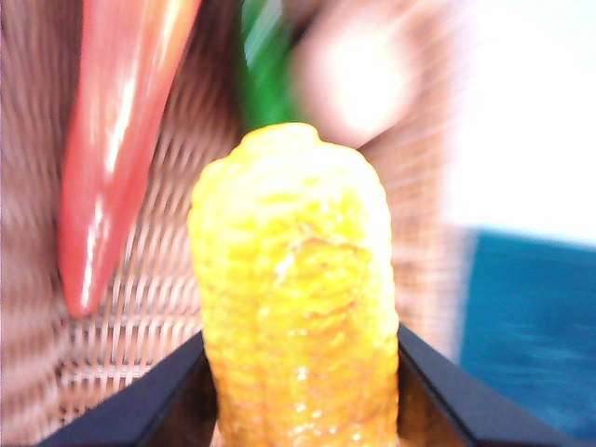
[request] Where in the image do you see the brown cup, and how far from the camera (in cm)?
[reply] I don't see any brown cup in this image.
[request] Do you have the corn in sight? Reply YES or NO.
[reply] YES.
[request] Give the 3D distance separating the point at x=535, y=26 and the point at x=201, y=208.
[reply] 27.8 centimeters.
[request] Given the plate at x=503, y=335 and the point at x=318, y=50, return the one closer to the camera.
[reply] I can't spot any plate.
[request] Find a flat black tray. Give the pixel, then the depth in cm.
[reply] I'd need a view that shows the flat black tray, and this one doesn't.
